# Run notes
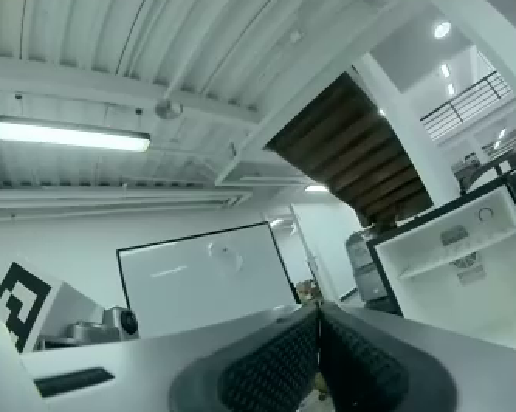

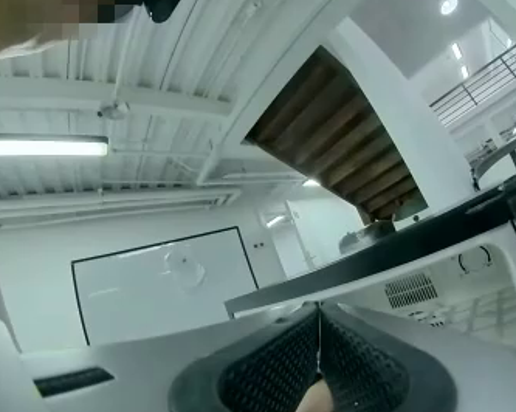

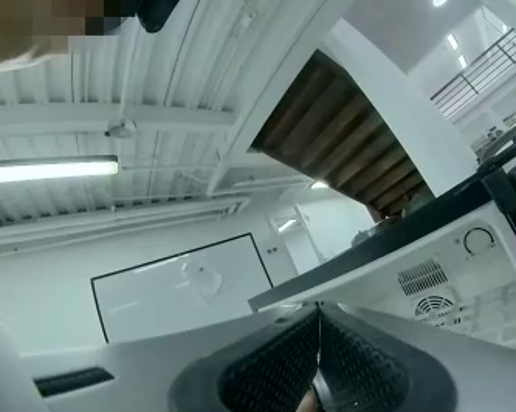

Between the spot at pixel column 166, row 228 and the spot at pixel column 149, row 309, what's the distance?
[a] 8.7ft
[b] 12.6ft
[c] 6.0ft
c
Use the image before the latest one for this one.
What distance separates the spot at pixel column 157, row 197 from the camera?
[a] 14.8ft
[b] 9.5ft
b
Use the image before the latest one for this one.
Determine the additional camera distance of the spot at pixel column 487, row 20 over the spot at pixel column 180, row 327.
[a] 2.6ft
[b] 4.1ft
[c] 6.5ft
b
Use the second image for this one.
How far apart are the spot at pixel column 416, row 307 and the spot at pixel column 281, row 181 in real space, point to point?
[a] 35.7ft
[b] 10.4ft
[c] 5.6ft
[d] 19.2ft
b
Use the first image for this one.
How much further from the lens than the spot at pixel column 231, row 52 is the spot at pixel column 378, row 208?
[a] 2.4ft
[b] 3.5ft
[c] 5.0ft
c
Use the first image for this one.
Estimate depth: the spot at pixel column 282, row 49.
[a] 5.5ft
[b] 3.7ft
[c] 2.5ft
a
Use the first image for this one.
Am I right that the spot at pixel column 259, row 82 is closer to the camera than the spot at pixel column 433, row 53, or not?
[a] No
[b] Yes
b
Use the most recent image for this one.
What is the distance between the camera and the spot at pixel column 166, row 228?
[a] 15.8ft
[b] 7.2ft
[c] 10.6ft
c
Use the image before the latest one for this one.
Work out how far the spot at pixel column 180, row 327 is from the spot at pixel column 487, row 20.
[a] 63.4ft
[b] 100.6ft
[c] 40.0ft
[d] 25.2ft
d
